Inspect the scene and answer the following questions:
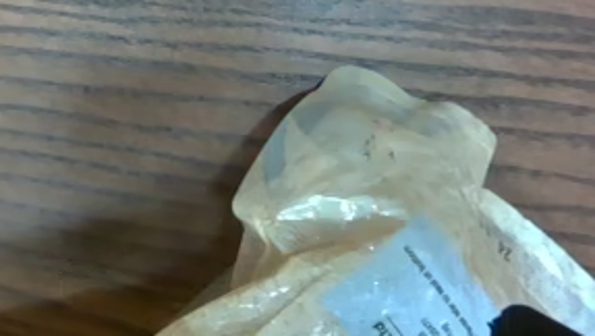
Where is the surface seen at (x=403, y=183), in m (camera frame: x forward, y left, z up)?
(0.174, -0.025, -0.003)

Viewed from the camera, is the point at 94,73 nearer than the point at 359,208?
No

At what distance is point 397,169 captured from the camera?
6.93 inches

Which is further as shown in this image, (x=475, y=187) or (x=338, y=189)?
(x=475, y=187)

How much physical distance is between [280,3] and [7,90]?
0.086 m

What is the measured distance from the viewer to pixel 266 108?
7.87 inches

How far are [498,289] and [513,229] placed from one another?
0.031 metres

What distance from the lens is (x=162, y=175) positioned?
20.1 cm

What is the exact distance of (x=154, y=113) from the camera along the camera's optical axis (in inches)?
7.74

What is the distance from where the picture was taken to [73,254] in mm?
204

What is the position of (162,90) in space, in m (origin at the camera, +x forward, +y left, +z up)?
(0.195, 0.040, 0.023)

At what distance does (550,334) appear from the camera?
0.092 m

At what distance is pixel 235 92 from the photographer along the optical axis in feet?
0.649

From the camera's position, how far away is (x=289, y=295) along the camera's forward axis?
159mm

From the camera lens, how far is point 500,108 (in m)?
0.207

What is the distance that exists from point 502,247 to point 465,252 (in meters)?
0.035

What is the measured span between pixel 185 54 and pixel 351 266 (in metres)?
0.078

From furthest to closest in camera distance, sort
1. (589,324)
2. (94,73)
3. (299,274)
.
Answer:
1. (589,324)
2. (94,73)
3. (299,274)

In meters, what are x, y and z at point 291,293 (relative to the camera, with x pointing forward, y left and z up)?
(0.160, 0.002, -0.028)

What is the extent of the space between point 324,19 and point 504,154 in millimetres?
65

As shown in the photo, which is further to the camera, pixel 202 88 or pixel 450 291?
pixel 202 88

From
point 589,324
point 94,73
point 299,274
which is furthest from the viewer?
point 589,324
